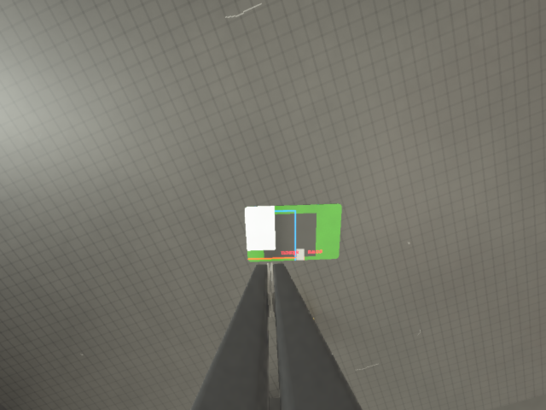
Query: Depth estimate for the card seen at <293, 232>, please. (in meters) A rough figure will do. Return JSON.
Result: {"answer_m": 0.19}
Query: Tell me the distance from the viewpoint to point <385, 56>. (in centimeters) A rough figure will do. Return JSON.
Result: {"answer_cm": 16}
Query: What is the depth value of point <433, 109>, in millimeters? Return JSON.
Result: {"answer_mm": 170}
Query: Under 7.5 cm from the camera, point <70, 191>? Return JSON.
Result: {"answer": false}
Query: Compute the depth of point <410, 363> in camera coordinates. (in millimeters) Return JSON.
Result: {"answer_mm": 240}
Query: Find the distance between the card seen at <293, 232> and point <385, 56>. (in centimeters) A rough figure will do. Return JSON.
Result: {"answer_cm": 15}
